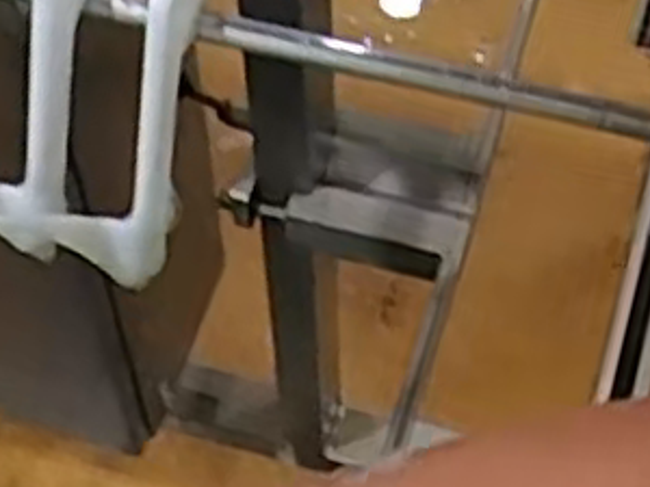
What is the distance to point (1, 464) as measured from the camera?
1.58 m

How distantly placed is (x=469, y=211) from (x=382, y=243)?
0.230 feet

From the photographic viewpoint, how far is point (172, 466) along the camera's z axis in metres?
1.58

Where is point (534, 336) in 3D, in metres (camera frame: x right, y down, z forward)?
(0.274, 0.121, 1.759)

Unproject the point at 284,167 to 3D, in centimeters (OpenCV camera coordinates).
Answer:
(-2.7, -5.2, 91.3)

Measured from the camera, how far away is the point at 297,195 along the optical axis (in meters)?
0.91

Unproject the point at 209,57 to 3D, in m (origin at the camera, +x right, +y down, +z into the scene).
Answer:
(-0.076, -0.122, 0.874)

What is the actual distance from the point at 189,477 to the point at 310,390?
1.196 feet

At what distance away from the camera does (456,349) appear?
1.72 m

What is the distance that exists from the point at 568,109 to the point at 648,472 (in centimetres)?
17.4

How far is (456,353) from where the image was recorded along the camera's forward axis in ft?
5.64

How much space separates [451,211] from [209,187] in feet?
0.57

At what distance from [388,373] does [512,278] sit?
0.667 ft

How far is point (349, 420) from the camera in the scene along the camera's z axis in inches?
50.67

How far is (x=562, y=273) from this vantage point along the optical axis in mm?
1743

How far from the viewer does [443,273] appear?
887 mm

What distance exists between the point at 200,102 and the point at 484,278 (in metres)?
0.88

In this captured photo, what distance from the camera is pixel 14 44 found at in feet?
2.55
